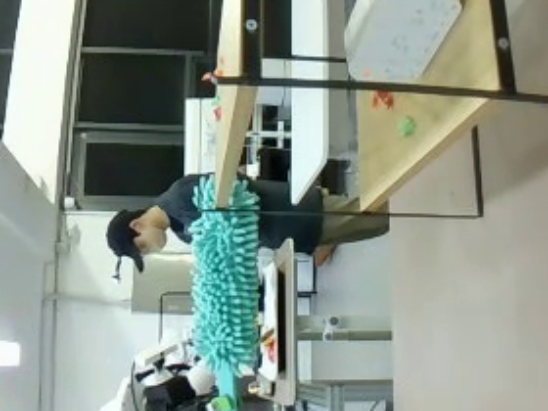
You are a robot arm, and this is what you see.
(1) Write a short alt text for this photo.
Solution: A sideways view of a room shows a teal fluffy duster in front of wooden shelves, with a person in a black cap behind.
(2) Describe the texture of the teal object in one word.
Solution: Fluffy
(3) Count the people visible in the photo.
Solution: One person
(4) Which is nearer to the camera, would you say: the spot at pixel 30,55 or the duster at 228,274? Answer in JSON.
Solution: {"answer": "duster at 228,274"}
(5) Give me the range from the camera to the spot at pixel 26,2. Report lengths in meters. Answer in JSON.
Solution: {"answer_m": 5.62}
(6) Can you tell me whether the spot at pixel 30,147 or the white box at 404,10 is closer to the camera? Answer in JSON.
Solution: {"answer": "white box at 404,10"}
